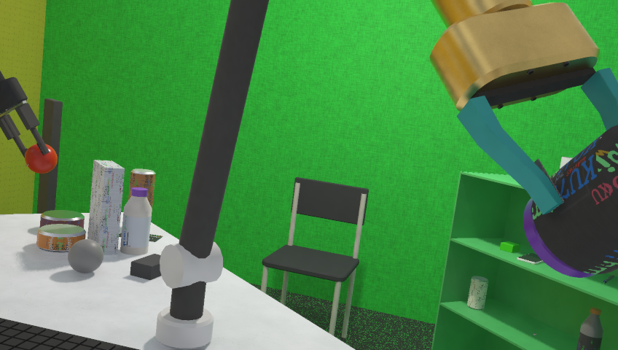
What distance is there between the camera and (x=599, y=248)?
378 mm

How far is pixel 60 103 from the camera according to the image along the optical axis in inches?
102.57

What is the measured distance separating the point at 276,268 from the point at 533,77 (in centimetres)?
252.2

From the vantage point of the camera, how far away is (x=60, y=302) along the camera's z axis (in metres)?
0.831

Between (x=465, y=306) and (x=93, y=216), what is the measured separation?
165.1 centimetres

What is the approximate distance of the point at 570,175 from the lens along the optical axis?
385 millimetres

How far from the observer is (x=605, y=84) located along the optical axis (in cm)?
44.5

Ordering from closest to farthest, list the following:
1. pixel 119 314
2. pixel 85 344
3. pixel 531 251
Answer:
pixel 85 344, pixel 119 314, pixel 531 251

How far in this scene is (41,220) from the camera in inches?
46.22

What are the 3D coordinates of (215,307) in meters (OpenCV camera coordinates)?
(-0.146, 0.206, 0.890)

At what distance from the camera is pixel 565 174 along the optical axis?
0.392 m

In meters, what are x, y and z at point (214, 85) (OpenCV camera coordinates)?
(-0.112, -0.106, 0.681)

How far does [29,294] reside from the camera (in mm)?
845

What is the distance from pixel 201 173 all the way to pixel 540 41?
0.422 meters

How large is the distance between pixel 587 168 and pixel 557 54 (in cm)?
10.0

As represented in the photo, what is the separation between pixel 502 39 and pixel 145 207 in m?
0.837

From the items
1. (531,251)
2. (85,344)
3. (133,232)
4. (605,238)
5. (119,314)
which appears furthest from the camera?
(531,251)

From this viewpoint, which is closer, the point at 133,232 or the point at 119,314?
the point at 119,314

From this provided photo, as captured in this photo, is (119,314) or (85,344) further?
(119,314)

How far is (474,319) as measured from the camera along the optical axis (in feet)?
7.133

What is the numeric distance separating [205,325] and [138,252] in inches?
16.32

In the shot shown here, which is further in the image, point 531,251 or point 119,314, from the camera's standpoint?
point 531,251

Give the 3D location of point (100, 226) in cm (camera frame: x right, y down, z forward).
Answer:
(-38.7, 9.6, 106.5)
